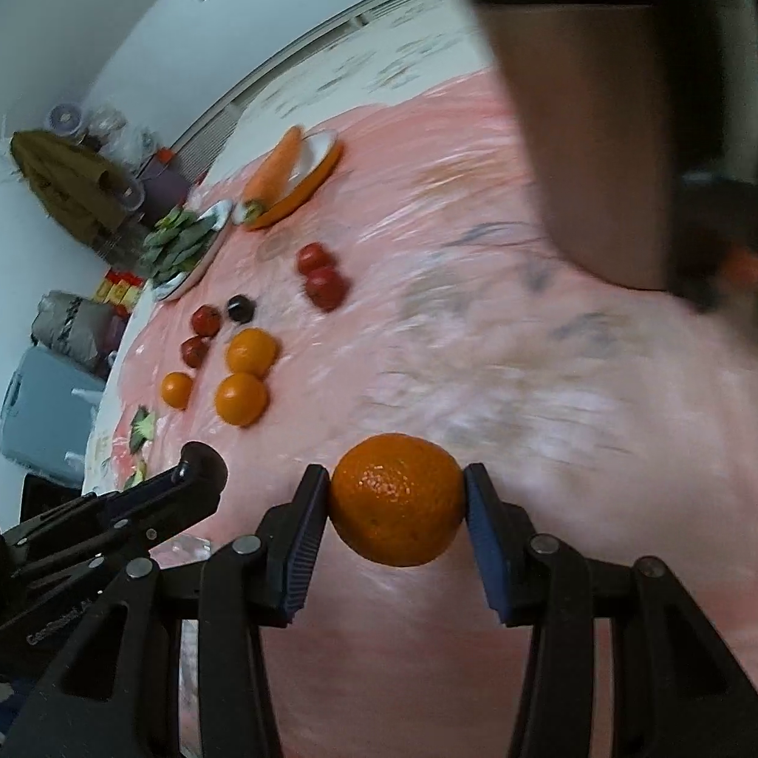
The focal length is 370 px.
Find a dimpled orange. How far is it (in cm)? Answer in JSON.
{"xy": [396, 498], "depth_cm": 9.7}
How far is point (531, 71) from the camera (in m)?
0.105
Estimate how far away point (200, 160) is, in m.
1.749
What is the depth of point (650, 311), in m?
0.160
